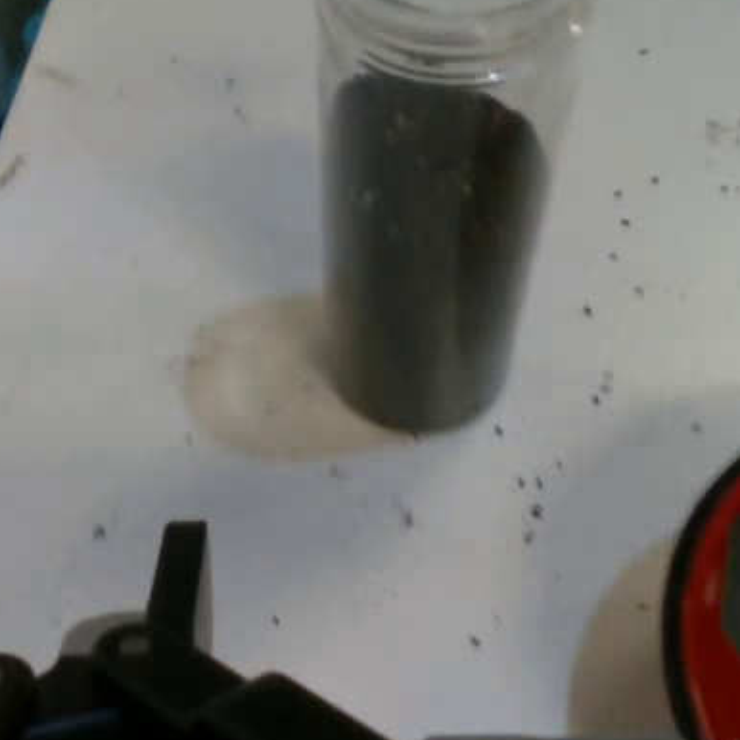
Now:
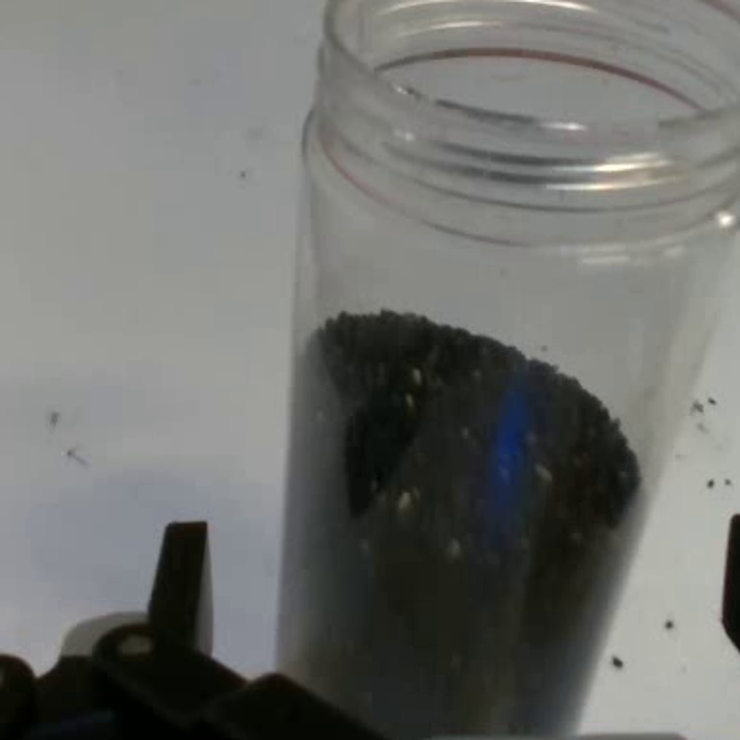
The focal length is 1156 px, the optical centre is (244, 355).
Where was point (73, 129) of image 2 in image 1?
out of view
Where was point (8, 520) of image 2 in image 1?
[188, 160]
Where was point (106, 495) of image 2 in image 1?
[258, 149]
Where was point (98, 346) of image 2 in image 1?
[275, 25]
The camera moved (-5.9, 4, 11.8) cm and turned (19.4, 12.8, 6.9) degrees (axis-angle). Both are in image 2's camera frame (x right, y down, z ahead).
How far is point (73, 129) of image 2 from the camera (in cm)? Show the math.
In image 1: out of view, so can't triangulate
Depth by eye ≈ 52.3 cm
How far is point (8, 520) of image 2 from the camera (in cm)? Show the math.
In image 1: (188, 160)
Lens distortion: small
With the camera's turn undone = (188, 160) rotated by (-19.4, -12.8, -6.9) degrees = (-80, 581)
Parallax in x = -80 − 8 = -88 px
Pixels from centre = -80 − 244 = -324 px
Depth = (focal length × move right − pixels from centre × move ahead) / parallax = (1156 × (-5.9) − (-324) × 11.8) / (-88) = (-6820.4 − (-3823.2)) / (-88) = -2997.2 / (-88) = 34.1 cm
